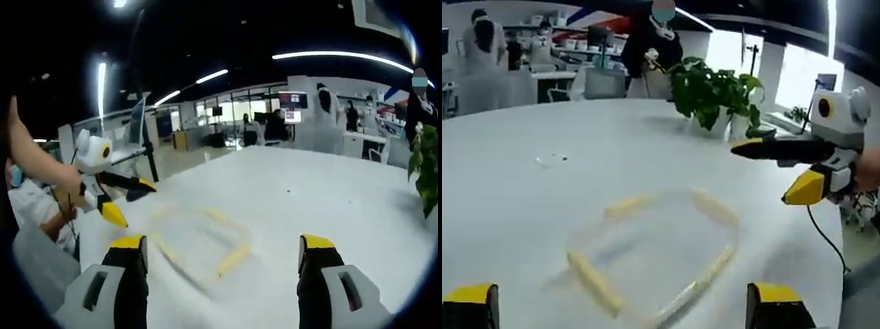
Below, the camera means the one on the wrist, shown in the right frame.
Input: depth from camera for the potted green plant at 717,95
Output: Around 0.727 meters.
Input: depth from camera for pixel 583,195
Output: Around 0.352 meters.
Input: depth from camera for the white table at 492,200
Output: Around 0.280 meters.
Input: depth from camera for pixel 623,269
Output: Around 0.239 meters.
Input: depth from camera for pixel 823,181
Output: Around 0.171 meters.
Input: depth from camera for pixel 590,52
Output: Around 4.076 meters.
